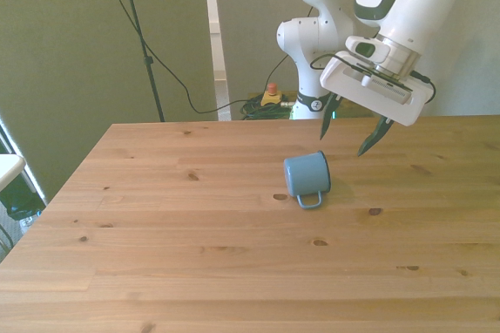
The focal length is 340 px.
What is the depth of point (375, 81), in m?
0.625
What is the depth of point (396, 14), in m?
0.570
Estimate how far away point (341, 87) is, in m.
0.634
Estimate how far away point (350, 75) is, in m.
0.626
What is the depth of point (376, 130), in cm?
66.7
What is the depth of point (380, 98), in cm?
63.4
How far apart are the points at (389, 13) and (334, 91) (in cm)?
16.0
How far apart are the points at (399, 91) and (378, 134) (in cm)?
9.2
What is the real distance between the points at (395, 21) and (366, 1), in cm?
7.3
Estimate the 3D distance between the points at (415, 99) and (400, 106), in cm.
2.9
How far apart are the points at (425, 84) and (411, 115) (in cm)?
6.1
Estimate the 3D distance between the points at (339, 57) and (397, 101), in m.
0.138
